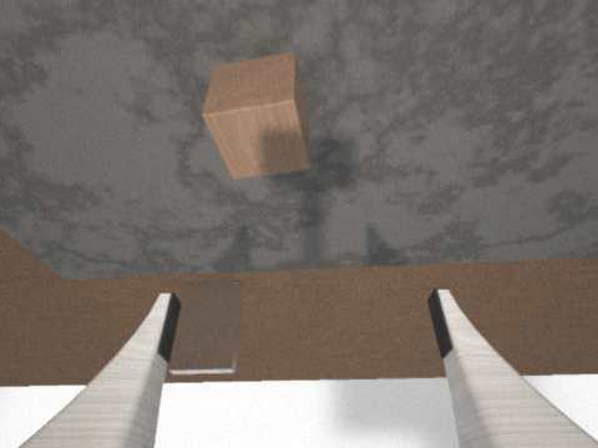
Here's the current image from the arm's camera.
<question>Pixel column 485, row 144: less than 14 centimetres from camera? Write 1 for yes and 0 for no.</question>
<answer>0</answer>
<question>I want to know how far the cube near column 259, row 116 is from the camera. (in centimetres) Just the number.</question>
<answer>19.3</answer>
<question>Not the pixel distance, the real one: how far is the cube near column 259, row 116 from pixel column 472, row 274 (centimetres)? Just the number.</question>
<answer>224.5</answer>
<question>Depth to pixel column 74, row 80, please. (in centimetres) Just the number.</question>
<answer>23.2</answer>
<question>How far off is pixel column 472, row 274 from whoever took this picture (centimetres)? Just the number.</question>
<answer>213.9</answer>
